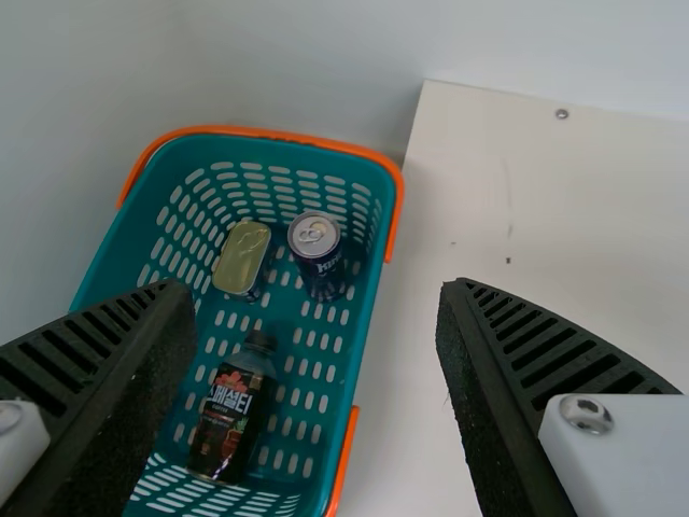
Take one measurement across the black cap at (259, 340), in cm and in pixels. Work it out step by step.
True size ≈ 3.8 cm
Edges: (246, 336), (277, 345)
Size in pixels = √((277 − 246)² + (345 − 336)²) = 32 px
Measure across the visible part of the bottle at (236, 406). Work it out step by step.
True size ≈ 6.8 cm
Edges: (208, 396), (265, 417)
Size in pixels = √((265 − 208)² + (417 − 396)²) = 61 px
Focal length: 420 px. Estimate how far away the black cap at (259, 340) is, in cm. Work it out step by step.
Distance = focal length × true size ÷ size in pixels = 420 × 3.8 ÷ 32 = 49.9 cm
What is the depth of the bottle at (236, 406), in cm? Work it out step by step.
Distance = focal length × true size ÷ size in pixels = 420 × 6.8 ÷ 61 = 46.8 cm
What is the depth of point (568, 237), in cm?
43.6
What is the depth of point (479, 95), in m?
0.516
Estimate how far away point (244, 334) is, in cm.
55.7
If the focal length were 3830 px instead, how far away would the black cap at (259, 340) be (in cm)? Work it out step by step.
Distance = focal length × true size ÷ size in pixels = 3830 × 3.8 ÷ 32 = 454.8 cm
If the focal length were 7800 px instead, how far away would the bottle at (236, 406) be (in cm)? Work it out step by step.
Distance = focal length × true size ÷ size in pixels = 7800 × 6.8 ÷ 61 = 869.5 cm
